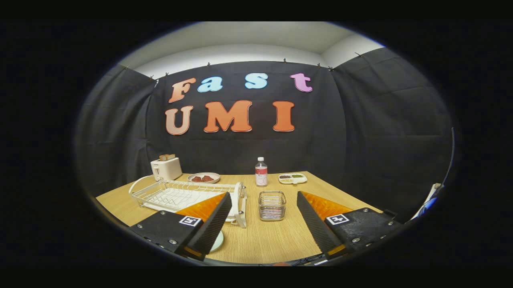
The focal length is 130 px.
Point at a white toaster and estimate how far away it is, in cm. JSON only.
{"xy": [166, 168], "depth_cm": 60.6}
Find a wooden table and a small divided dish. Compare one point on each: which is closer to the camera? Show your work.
Wooden table: pixel (268, 240), depth ≈ 26.0 cm
Small divided dish: pixel (292, 178), depth ≈ 72.2 cm
Depths: 26.0 < 72.2
Answer: wooden table
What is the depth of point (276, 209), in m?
0.35
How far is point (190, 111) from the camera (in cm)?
84.0
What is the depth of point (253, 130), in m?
0.86
